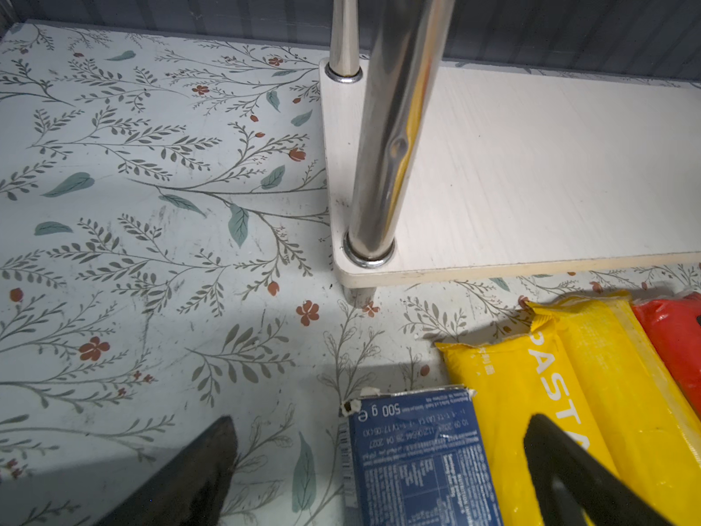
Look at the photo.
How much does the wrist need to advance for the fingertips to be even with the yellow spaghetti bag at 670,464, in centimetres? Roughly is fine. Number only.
4
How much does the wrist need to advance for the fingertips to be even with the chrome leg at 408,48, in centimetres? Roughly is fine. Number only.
3
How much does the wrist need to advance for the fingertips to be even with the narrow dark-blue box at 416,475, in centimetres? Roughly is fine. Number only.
2
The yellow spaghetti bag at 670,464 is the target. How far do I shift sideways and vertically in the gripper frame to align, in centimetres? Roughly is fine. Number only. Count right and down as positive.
17, 9
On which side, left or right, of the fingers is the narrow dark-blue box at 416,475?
right
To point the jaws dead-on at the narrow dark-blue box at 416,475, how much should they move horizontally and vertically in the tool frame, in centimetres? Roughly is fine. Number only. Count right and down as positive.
2, 7
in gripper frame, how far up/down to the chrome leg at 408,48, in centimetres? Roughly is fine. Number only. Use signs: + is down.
-10
